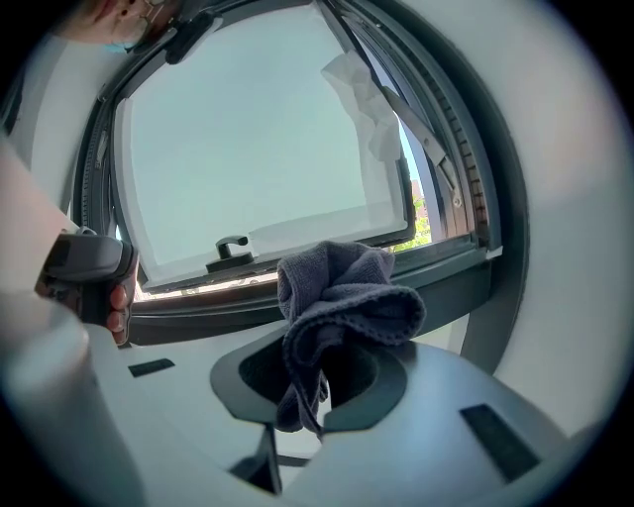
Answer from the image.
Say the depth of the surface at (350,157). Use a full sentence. The camera sees the surface at (350,157) at a depth of 10.6 inches.
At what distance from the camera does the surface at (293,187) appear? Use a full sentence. The distance from the camera to the surface at (293,187) comes out to 11.5 inches.
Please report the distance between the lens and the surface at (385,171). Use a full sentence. The depth of the surface at (385,171) is 10.7 inches.
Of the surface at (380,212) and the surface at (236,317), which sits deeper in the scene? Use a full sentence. Ranking the surface at (380,212) and the surface at (236,317) by depth, the farther comes out as the surface at (380,212).
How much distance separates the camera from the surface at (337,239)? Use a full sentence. The range from the camera to the surface at (337,239) is 12.2 inches.
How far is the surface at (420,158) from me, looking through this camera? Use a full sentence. From where the picture was taken, the surface at (420,158) is about 9.0 inches away.
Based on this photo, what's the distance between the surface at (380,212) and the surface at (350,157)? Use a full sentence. The vector from the surface at (380,212) to the surface at (350,157) has a length of 5.1 inches.
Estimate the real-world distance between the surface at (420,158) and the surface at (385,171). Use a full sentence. The 3D distance between the surface at (420,158) and the surface at (385,171) comes to 2.9 inches.
